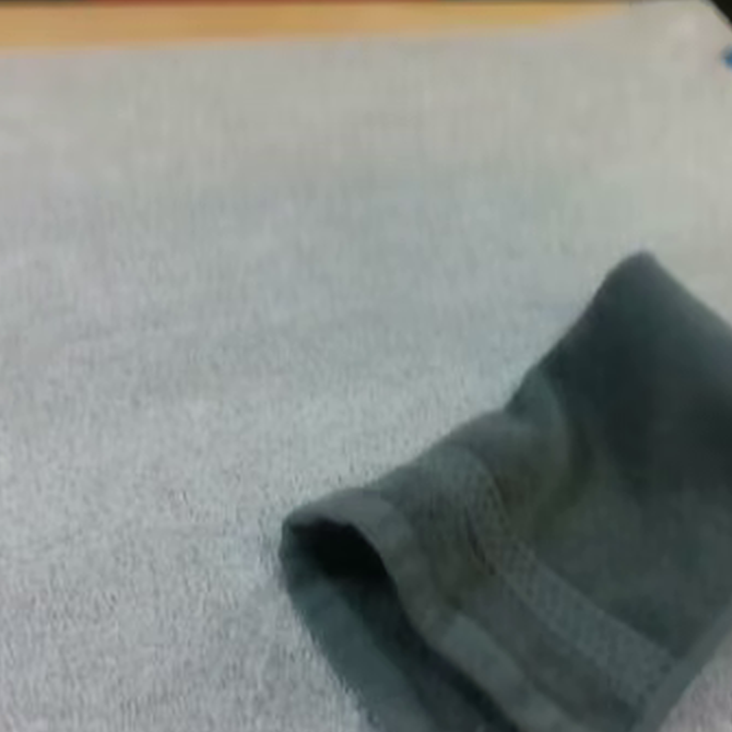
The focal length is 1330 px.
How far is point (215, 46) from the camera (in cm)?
47.3
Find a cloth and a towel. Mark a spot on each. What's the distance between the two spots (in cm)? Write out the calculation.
Cloth: pixel (171, 291), depth: about 38.9 cm
Towel: pixel (534, 584), depth: about 34.5 cm
Difference in the image plane: about 13.4 cm
Depth difference = 38.9 - 34.5 = 4.4 cm
Total distance = sqrt(difference in the image plane^2 + depth difference^2) = sqrt(13.4^2 + 4.4^2) = 14.1 cm
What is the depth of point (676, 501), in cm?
37.2
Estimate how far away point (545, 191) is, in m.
0.478
